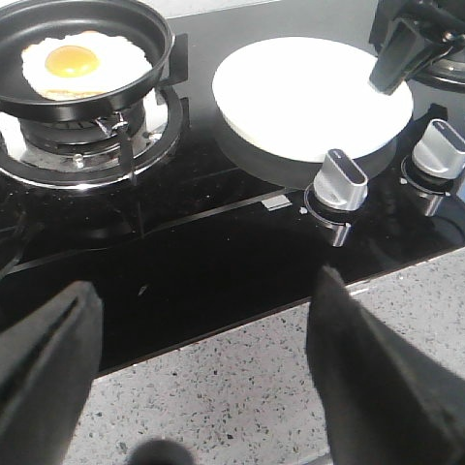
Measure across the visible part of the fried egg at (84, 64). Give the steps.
Physical size ≈ 9.5 cm
Endpoints: (23, 75), (143, 54)
Size in the image = √((143 − 23)² + (75 − 54)²) = 122 px
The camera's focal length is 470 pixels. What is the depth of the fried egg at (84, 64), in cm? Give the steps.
Depth = focal length × physical size / size in the image = 470 × 9.5 / 122 = 36.6 cm
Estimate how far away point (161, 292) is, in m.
0.32
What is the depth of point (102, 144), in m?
0.40
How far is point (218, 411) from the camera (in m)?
0.27
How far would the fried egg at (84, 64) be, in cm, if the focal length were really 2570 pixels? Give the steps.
Depth = focal length × physical size / size in the image = 2570 × 9.5 / 122 = 200.1 cm
